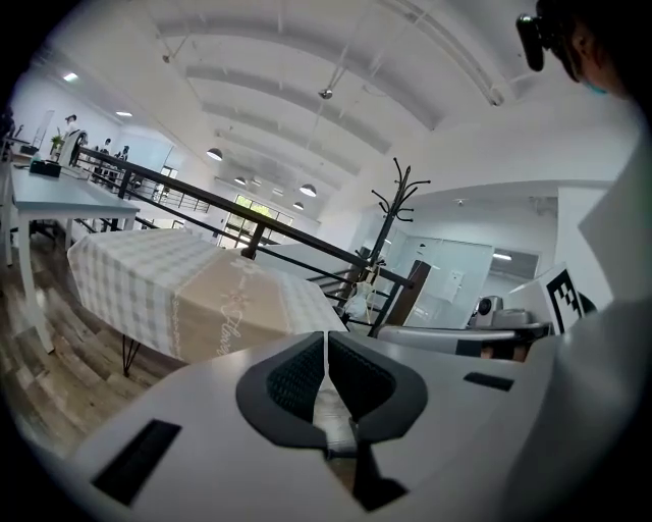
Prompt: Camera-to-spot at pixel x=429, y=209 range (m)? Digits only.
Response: 3.18

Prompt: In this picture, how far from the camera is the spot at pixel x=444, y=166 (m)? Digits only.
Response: 1.61

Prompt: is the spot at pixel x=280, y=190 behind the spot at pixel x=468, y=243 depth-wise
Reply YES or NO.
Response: YES

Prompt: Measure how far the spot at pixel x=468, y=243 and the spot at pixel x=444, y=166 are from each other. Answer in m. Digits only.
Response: 1.99

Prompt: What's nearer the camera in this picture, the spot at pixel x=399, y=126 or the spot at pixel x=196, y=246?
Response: spot at pixel x=196, y=246

